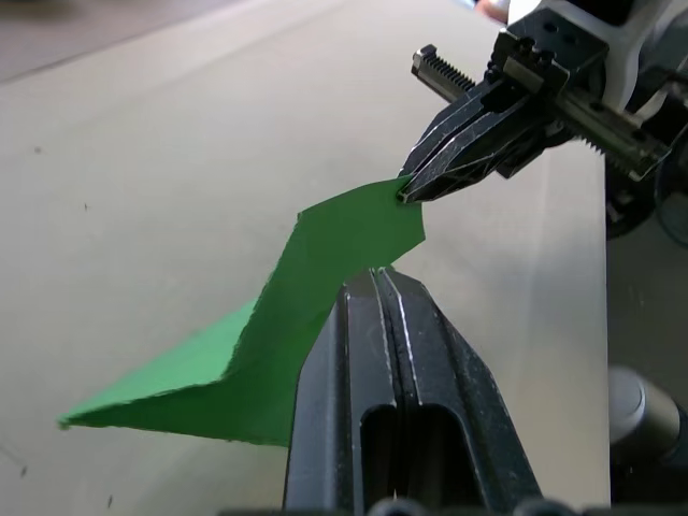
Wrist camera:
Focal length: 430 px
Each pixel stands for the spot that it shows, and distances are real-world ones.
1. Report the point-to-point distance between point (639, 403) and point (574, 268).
17.2 centimetres
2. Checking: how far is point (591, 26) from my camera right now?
16.4 centimetres
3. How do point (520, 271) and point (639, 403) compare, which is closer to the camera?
point (520, 271)
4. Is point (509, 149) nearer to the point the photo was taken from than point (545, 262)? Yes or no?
yes
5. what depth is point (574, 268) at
27.7 centimetres
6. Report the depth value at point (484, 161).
16.7 centimetres
